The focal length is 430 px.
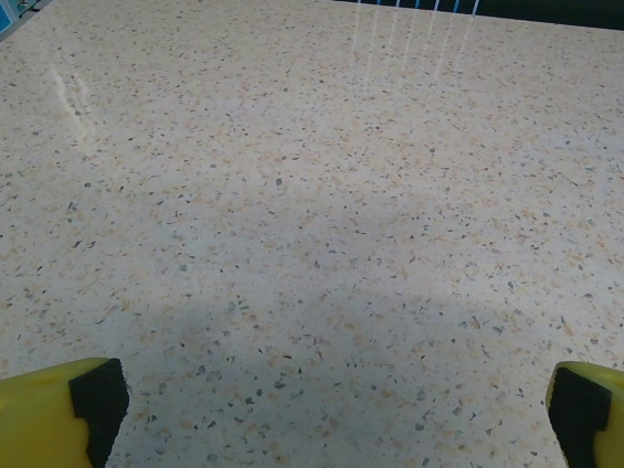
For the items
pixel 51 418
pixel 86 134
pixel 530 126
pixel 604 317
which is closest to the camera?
pixel 51 418

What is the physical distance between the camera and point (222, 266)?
197mm

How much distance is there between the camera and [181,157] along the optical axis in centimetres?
24.4

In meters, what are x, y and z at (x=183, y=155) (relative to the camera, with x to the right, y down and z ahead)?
(-0.073, -0.045, 0.246)

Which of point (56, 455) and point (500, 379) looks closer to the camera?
point (56, 455)

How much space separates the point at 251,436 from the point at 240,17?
0.333 meters

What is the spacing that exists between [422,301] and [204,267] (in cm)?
9.9

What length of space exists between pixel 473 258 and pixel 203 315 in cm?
12.7

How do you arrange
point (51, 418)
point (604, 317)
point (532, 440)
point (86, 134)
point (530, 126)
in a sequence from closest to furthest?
point (51, 418), point (532, 440), point (604, 317), point (86, 134), point (530, 126)

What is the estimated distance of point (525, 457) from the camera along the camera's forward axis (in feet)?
0.490

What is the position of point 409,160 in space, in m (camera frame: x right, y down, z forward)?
(0.057, -0.043, 0.250)

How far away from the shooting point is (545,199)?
0.233m

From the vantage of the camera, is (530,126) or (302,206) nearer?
(302,206)

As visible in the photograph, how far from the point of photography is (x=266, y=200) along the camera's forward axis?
225 mm

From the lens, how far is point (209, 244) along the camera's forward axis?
20.6cm

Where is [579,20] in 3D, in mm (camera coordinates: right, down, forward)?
(259, -207, 400)

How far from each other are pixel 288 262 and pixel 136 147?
0.120 metres

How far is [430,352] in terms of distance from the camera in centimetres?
17.4

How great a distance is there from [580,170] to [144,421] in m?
0.262

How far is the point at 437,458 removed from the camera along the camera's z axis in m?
0.148

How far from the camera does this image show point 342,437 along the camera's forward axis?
0.152 meters

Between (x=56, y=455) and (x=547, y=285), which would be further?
(x=547, y=285)

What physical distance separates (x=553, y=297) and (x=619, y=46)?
29.7 centimetres
